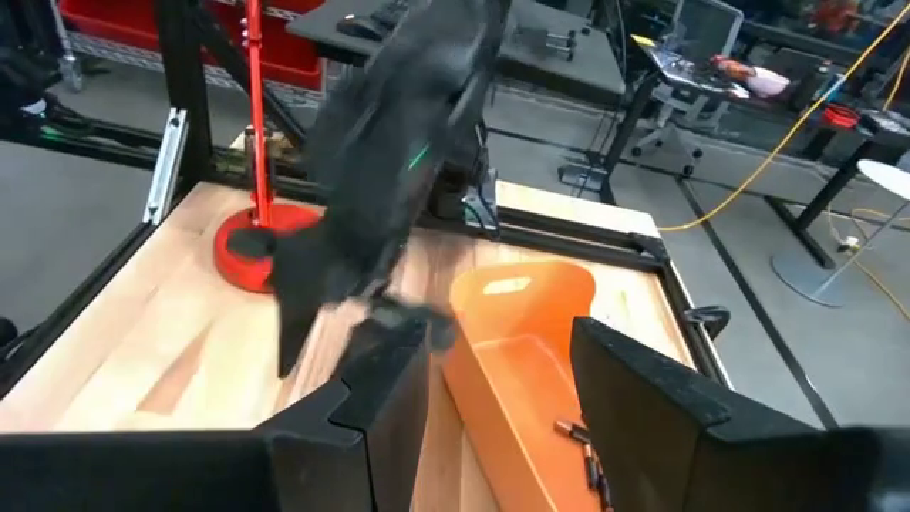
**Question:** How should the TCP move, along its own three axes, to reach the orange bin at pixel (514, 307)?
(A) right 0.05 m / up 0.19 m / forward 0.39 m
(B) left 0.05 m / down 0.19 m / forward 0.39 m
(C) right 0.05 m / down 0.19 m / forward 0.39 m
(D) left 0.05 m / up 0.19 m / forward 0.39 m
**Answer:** C

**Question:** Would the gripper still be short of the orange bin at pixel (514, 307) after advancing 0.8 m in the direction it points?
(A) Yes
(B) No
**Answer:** B

